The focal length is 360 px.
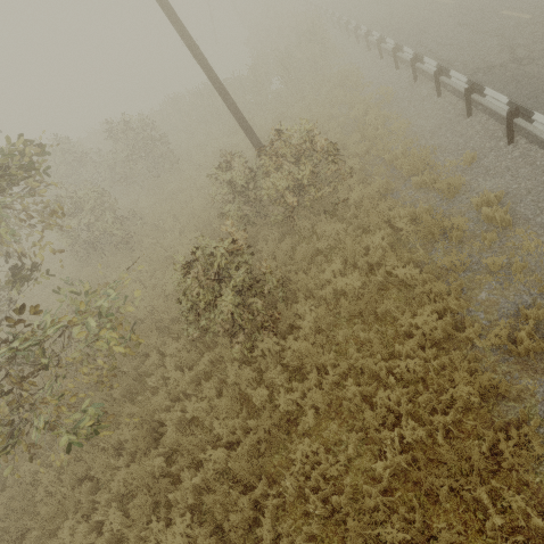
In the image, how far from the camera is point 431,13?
16.8 meters

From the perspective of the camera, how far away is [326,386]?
22.0ft

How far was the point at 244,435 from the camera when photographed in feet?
22.0

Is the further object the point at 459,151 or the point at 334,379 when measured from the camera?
the point at 459,151

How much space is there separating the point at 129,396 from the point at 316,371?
4.79m

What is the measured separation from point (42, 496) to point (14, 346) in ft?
14.4

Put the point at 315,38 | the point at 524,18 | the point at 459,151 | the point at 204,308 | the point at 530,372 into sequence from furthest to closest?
the point at 315,38 > the point at 524,18 > the point at 459,151 > the point at 204,308 > the point at 530,372

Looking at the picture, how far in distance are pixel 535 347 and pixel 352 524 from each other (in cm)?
362

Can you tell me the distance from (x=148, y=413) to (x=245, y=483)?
114 inches

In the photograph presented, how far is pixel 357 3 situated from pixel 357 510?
29847 millimetres

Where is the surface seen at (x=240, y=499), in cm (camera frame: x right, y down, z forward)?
(-46, 348, 564)

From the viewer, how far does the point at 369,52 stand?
17.6m

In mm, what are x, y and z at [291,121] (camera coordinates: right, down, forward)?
(923, -6694, 16108)

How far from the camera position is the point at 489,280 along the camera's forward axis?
6.32 metres

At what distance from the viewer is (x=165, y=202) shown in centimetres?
1588

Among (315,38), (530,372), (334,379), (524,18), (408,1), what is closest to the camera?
(530,372)

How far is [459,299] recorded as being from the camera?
641 centimetres

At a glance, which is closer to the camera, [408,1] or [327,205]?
[327,205]

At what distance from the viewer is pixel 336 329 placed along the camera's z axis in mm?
7190

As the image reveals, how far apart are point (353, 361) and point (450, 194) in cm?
462

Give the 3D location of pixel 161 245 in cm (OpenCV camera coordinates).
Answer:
(-371, -91, 1260)

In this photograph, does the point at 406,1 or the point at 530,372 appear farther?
the point at 406,1

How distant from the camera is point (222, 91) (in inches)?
393
